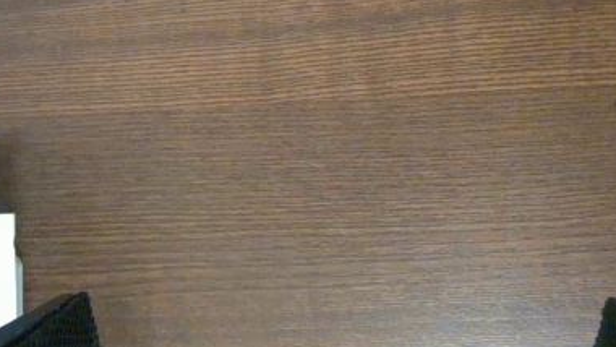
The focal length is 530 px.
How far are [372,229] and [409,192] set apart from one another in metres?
0.029

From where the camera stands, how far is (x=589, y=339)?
0.932 feet

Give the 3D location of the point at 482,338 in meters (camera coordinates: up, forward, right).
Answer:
(-0.090, 0.289, 0.096)

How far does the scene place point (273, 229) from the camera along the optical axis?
29.9 cm

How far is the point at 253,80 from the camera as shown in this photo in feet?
0.985

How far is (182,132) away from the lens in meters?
0.304

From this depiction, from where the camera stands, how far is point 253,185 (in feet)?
0.985

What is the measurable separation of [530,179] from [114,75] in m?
0.244

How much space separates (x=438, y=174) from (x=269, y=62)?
4.51 inches

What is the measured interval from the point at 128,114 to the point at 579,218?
26.1 centimetres

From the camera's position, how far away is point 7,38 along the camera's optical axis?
0.313 meters

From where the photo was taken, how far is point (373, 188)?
0.294 meters

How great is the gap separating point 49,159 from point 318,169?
155 mm

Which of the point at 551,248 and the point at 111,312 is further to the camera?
the point at 111,312

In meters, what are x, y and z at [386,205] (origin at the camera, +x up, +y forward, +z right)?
(-0.017, 0.294, 0.044)

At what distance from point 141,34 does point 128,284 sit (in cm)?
14.2

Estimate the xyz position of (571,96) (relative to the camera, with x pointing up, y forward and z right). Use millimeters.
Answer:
(43, 285, 149)

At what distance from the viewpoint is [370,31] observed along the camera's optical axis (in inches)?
11.58

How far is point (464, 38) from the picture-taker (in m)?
0.290
